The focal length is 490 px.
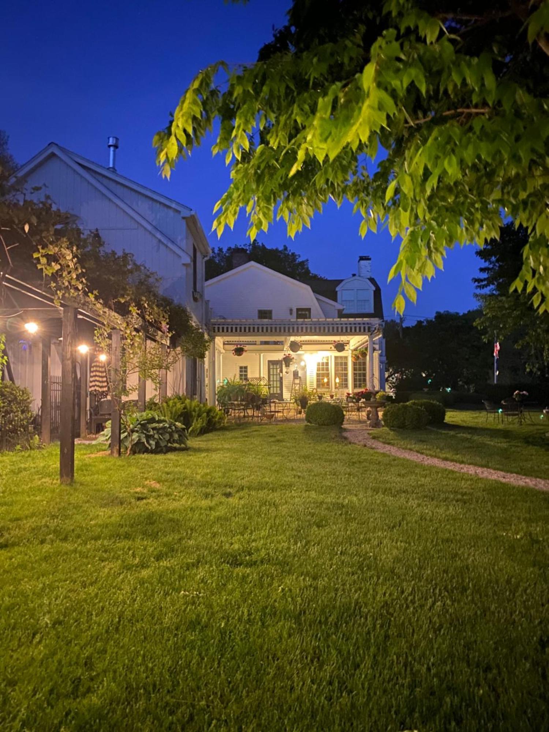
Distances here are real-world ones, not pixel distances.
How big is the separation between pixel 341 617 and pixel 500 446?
9827 mm

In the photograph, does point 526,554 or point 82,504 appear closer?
point 526,554

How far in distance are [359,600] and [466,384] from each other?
121ft

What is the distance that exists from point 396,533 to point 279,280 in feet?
68.4

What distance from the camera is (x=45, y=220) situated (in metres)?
7.10

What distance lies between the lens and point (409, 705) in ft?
7.32

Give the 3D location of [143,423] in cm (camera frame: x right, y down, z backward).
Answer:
(-270, 119, -1001)

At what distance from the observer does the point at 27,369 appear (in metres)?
14.1

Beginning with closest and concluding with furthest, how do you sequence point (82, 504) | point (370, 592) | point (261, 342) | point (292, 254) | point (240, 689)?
point (240, 689), point (370, 592), point (82, 504), point (261, 342), point (292, 254)

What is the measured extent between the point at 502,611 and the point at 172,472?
17.9 ft

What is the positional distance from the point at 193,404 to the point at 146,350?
3301mm

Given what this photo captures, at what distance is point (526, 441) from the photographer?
41.1ft

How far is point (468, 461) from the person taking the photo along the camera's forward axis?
9.30 meters

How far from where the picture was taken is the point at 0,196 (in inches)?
421

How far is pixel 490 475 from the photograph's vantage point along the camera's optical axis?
8078 millimetres

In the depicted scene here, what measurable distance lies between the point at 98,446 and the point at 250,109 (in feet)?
28.8

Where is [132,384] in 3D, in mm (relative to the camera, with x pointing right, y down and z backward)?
(-4561, 583, -15625)

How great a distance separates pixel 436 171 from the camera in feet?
6.93

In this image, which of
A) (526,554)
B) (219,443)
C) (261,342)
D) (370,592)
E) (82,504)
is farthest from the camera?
(261,342)

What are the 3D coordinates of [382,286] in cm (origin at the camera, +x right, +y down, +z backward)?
(1447, -1060, -6500)

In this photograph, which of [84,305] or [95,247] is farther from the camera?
[95,247]

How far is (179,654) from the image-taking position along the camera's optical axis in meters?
2.59

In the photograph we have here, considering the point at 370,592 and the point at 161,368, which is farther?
the point at 161,368
